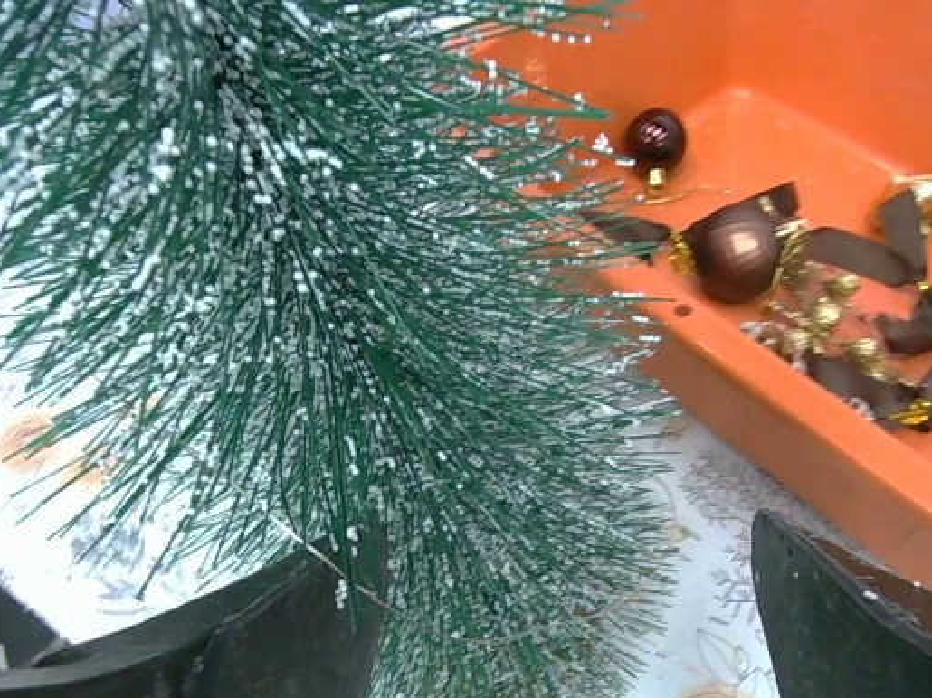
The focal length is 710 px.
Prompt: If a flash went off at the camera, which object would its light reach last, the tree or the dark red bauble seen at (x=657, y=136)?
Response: the dark red bauble

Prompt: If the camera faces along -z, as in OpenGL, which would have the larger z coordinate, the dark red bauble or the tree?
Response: the tree

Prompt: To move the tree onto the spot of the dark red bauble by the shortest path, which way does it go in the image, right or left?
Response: right

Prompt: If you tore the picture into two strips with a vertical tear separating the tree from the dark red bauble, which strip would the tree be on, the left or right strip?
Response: left

